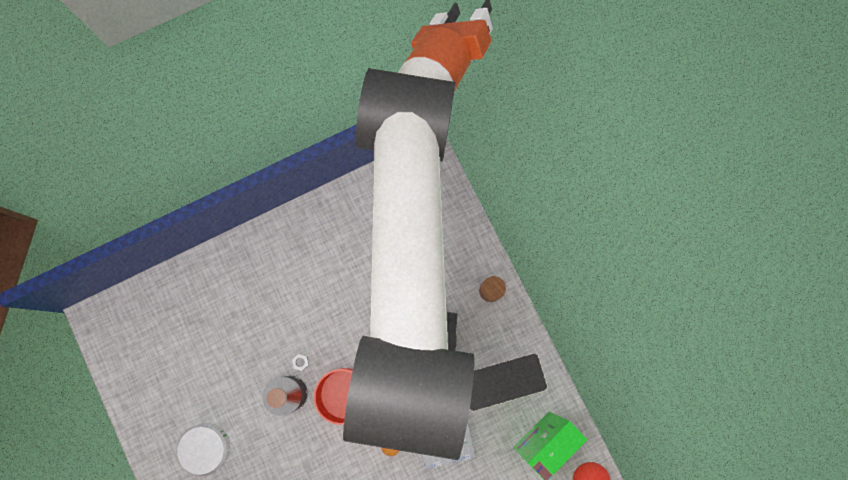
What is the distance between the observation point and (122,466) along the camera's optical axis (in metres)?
1.889

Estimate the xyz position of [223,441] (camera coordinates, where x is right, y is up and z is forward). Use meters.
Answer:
(-0.337, -0.339, 1.258)

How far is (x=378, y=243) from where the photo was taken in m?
0.780

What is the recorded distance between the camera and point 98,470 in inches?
74.28

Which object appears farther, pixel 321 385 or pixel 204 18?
pixel 204 18

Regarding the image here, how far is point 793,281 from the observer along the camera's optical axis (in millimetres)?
1972

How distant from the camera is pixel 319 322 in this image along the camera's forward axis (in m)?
1.321

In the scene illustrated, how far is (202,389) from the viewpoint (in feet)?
4.273

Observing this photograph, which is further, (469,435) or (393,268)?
(469,435)

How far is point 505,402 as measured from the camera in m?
1.296

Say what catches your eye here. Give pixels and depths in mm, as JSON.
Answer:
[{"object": "box", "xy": [550, 444], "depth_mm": 1119}, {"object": "bottle", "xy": [285, 395], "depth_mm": 1161}]

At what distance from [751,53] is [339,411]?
1.534m

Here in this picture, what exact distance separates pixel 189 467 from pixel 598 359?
1091mm

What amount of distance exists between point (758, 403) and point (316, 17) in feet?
5.120

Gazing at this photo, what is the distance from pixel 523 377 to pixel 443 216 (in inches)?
12.50

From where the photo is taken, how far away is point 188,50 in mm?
2051

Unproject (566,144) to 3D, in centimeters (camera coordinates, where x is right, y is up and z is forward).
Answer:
(38.5, 25.8, 202.2)

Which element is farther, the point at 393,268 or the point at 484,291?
the point at 484,291
